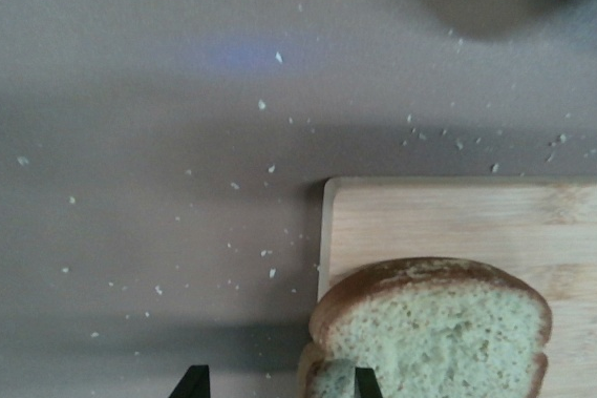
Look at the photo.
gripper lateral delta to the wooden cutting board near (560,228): right: 11.7 cm
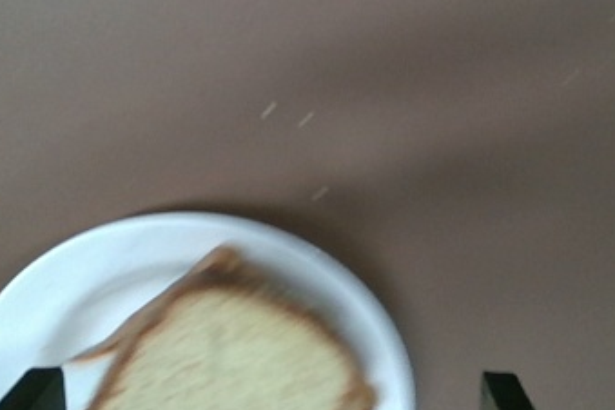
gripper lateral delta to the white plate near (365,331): right: 3.2 cm
